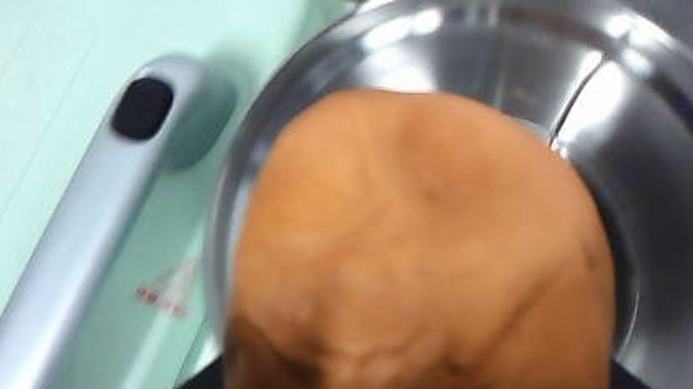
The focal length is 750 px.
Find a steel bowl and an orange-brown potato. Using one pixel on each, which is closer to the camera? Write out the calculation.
Steel bowl: pixel (622, 98), depth: about 22.3 cm
Orange-brown potato: pixel (417, 346), depth: about 7.5 cm
Depths: 7.5 < 22.3
Closer to the camera: orange-brown potato
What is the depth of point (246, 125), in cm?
20.4
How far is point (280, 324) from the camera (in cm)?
7.8
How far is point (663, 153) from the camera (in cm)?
22.3
